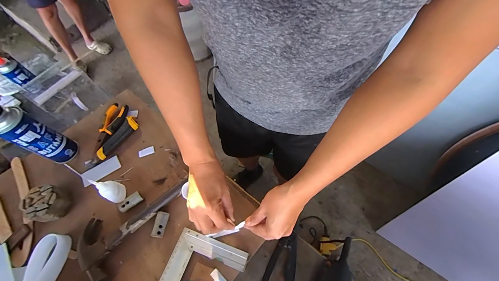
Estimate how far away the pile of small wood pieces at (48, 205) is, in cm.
47.9
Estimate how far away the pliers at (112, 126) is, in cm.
58.2
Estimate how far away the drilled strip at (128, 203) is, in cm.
48.8
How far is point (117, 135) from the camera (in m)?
0.561
